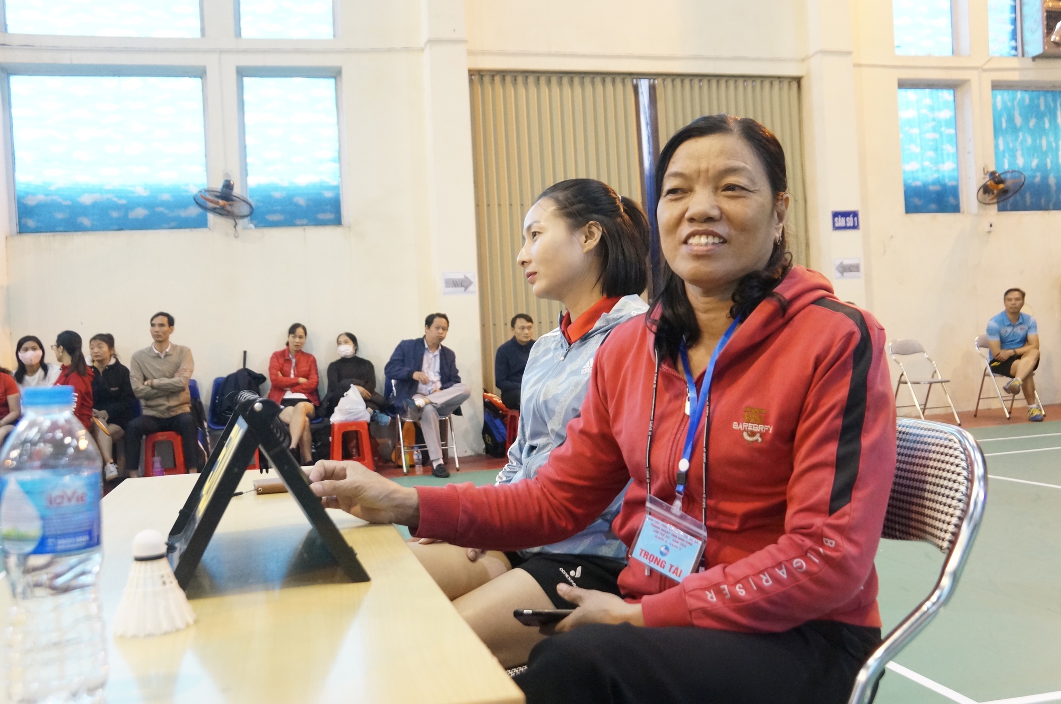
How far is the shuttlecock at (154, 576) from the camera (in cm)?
77.7
